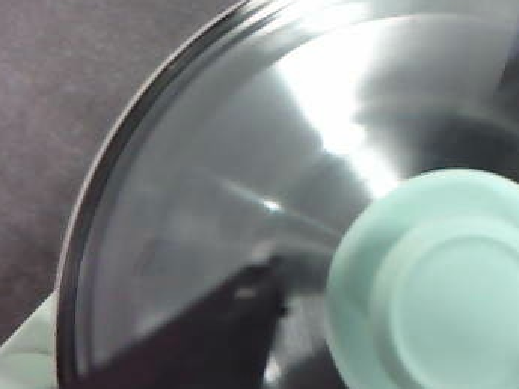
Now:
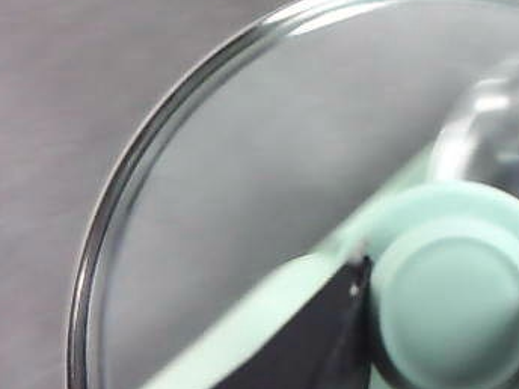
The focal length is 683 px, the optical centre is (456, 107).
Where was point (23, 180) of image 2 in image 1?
out of view
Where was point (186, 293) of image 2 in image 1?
out of view
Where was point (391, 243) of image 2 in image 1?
moved
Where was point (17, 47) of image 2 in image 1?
out of view
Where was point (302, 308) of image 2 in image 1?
on the gripper
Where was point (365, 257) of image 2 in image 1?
on the gripper
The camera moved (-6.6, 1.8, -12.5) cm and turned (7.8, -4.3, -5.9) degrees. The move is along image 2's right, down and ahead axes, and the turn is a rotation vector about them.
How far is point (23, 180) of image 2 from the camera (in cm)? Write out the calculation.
Same point in image 1: out of view, so can't triangulate
Depth by eye ≈ 41.0 cm
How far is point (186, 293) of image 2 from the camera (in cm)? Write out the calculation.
Same point in image 1: out of view, so can't triangulate
Depth by eye ≈ 38.7 cm
